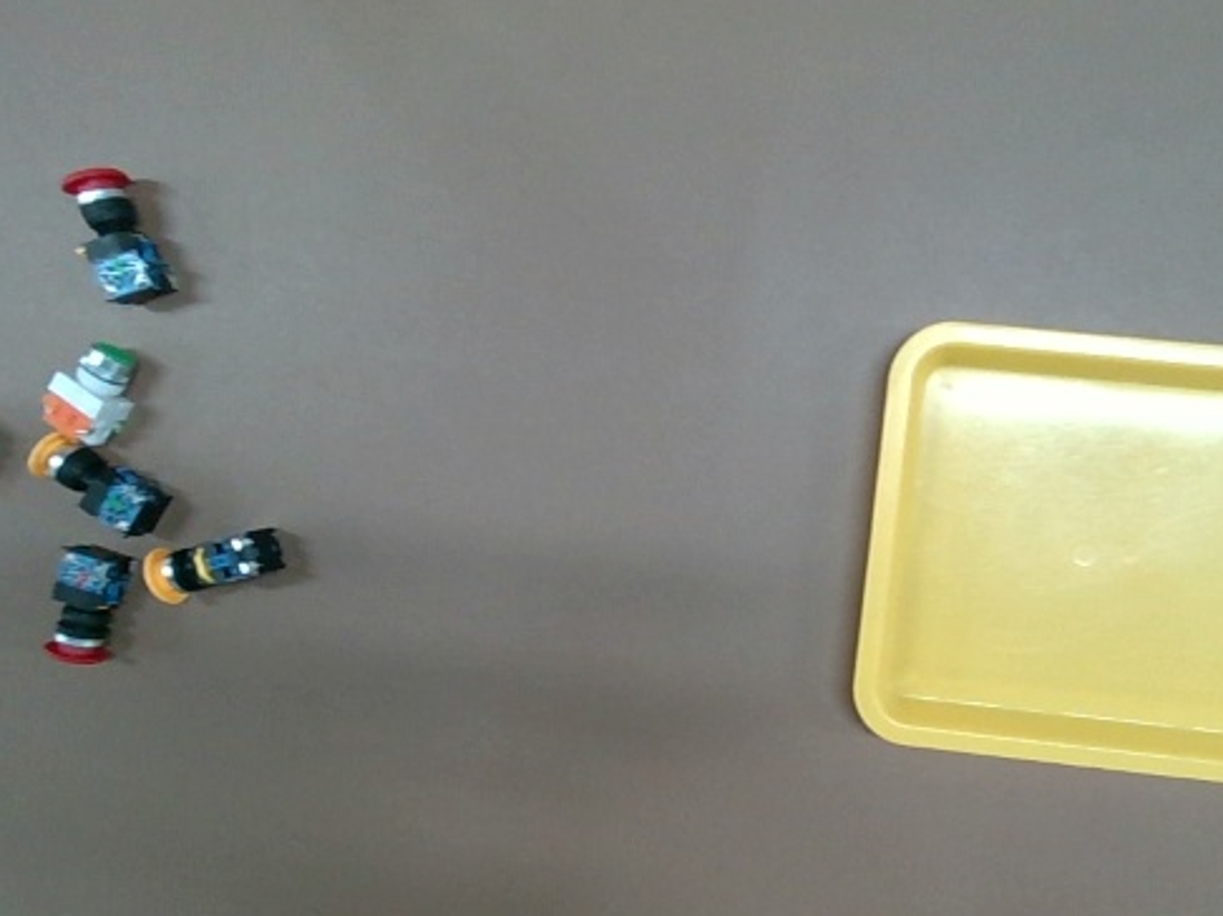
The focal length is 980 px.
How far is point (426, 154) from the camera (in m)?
0.62
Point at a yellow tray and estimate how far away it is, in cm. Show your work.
Pixel: (1161, 562)
Edge pixels: (1131, 770), (1181, 342)
Size in pixels = sqrt((1181 - 1131)^2 + (770 - 342)^2) = 431 px
Actual size ≈ 26.5 cm
Depth = focal length * actual size / size in pixels = 980 * 26.5 / 431 = 60.3 cm
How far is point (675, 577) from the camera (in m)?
0.65
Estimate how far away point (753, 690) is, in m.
0.66
